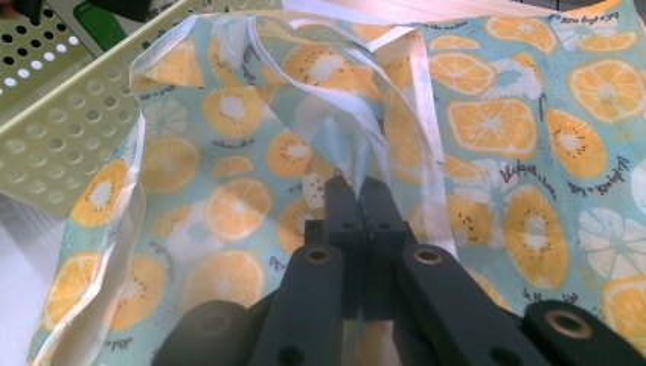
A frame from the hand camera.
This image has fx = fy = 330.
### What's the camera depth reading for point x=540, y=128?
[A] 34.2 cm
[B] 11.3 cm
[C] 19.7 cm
C

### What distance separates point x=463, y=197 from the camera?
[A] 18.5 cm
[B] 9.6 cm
A

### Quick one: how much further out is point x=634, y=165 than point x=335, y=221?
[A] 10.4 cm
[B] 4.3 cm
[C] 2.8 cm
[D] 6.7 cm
A

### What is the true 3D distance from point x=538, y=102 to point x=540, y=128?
1.7 cm

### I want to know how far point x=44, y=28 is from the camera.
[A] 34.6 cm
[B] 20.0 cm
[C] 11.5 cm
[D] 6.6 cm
A

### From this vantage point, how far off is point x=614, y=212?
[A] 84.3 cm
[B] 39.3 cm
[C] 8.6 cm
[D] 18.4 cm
D

